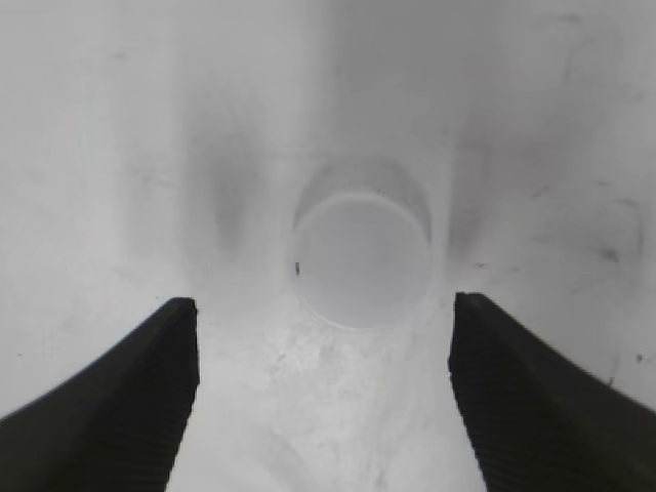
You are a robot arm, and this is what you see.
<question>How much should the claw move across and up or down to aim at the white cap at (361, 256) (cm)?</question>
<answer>Right: 1 cm and up: 1 cm</answer>
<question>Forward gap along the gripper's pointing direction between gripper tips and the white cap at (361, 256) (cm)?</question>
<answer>3 cm</answer>
